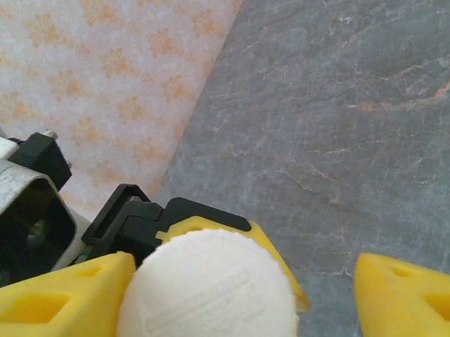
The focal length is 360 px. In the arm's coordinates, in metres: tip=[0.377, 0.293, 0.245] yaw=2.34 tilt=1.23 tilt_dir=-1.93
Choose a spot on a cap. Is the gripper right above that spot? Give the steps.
Cap: pixel (207, 294)
Spot straight below the gripper: (246, 270)
Gap right in the image ≈ 0.000 m
Gap up in the image ≈ -0.007 m
Image right, in the arm's axes = (cos(yaw), sin(yaw)) = (cos(2.34), sin(2.34)) = (-0.696, 0.718)
Image up, in the arm's axes = (-sin(yaw), cos(yaw)) = (-0.718, -0.696)
Move = gap right * image right + gap up * image up = 0.000 * (-0.696, 0.718) + (-0.007) * (-0.718, -0.696) = (0.005, 0.005) m
New position = tip + move = (0.377, 0.293) + (0.005, 0.005) = (0.382, 0.298) m
Distance to move = sqrt(0.005^2 + 0.005^2) = 0.007 m
Lined up (within 0.02 m)? 0.007 < 0.02, so yes
